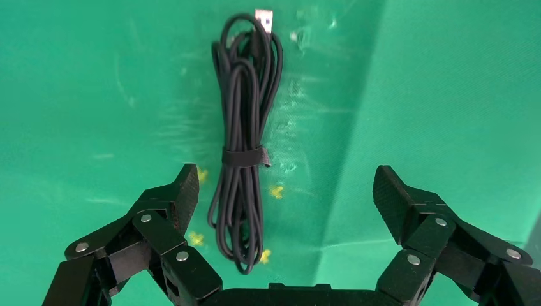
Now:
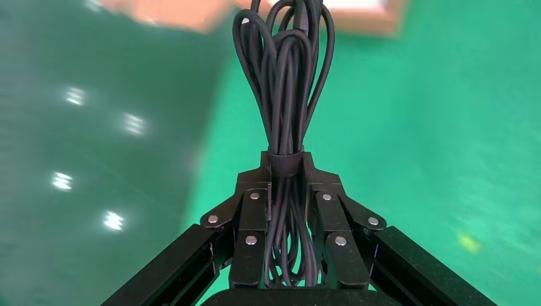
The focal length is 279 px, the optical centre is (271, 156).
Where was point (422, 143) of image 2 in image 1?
[129, 67]
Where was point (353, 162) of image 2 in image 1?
[60, 105]
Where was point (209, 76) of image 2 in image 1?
out of view
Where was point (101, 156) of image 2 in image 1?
out of view
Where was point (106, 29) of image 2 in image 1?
out of view
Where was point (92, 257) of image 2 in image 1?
out of view
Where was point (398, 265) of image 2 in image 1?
on the gripper
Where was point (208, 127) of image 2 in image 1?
out of view
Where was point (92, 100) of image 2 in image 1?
out of view
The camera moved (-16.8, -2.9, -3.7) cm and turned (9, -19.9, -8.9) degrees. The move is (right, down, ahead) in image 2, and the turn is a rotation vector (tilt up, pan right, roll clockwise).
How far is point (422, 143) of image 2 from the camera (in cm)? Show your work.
In image 1: (129, 67)
Lens distortion: small
Without the rotation = (129, 67) rotated by (-9, 19.9, 8.9) degrees = (249, 108)
Disparity in x = 249 - 422 = -173 px
Pixels from centre = 249 - 271 = -22 px
Depth = (focal length · move right - pixels from centre · move ahead) / disparity = (279 · (-16.8) - (-22) · (-3.7)) / (-173) = (-4687.2 - 81.4) / (-173) = -4768.6 / (-173) = 27.6 cm
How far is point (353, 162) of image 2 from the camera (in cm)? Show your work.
In image 1: (60, 105)
Lens distortion: small
Without the rotation = (60, 105) rotated by (-9, 19.9, 8.9) degrees = (192, 135)
Disparity in x = 192 - 353 = -161 px
Pixels from centre = 192 - 271 = -79 px
Depth = (focal length · move right - pixels from centre · move ahead) / disparity = (279 · (-16.8) - (-79) · (-3.7)) / (-161) = (-4687.2 - 292.3) / (-161) = -4979.5 / (-161) = 30.9 cm
